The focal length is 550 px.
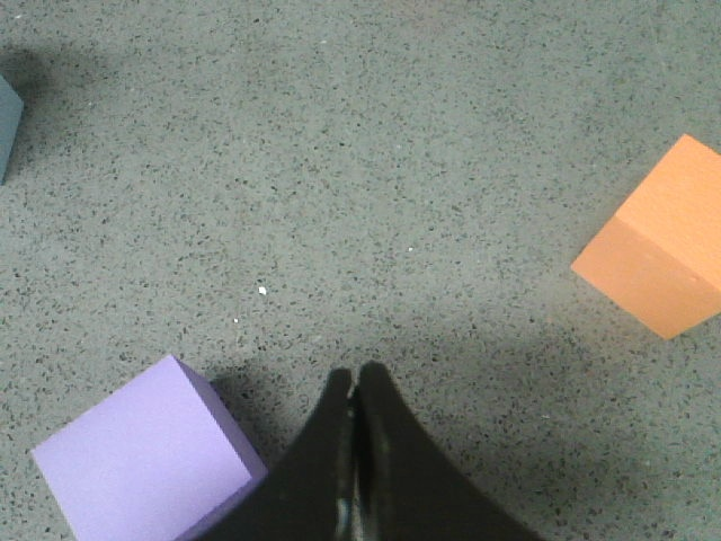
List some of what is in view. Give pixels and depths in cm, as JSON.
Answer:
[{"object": "light purple cube", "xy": [141, 457], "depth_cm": 20.9}]

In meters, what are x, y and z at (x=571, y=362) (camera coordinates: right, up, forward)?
(0.109, -0.053, 0.282)

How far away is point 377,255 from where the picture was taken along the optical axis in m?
0.306

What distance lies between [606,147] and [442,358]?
16.5 centimetres

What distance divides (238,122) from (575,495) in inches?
10.71

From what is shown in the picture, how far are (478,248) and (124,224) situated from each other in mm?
199

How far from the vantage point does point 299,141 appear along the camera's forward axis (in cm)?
33.6

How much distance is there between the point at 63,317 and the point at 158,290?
0.162 feet

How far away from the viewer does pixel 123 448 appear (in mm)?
210

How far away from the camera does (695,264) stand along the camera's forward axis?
0.774ft

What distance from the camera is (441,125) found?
0.340 m

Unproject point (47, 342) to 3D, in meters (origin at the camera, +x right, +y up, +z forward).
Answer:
(-0.159, -0.044, 0.288)

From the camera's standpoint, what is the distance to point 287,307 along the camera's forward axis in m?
0.295

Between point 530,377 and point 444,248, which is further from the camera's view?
point 444,248

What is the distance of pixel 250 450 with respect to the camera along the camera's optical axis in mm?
245

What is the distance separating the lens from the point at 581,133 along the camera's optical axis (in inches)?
13.27

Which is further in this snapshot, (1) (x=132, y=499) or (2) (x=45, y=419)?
(2) (x=45, y=419)

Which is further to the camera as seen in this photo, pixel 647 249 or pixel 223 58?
pixel 223 58
